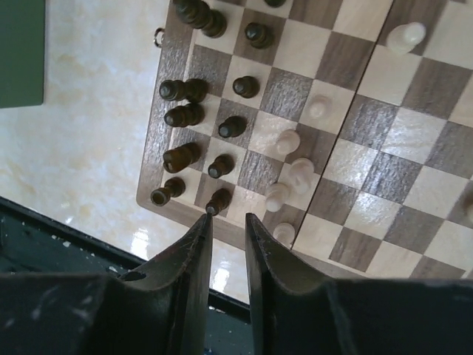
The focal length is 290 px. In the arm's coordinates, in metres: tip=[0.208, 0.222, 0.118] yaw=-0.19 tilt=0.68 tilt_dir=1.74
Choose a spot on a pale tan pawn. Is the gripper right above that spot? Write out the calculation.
Pale tan pawn: at (284, 232)
Spot straight below the gripper: (259, 181)
Gap right in the picture ~ 0.022 m
Gap up in the picture ~ -0.037 m
Picture right, in the arm's axes = (cos(yaw), sin(yaw)) = (cos(-0.19), sin(-0.19)) = (0.982, -0.189)
Picture up, in the arm's axes = (-sin(yaw), cos(yaw)) = (0.189, 0.982)
Move = gap right * picture right + gap up * picture up = 0.022 * (0.982, -0.189) + (-0.037) * (0.189, 0.982) = (0.015, -0.040) m
New position = tip + move = (0.208, 0.222) + (0.015, -0.040) = (0.223, 0.182) m
Distance to move = sqrt(0.015**2 + (-0.040)**2) = 0.043 m
Lined up (within 0.02 m)? 0.043 >= 0.02, so no
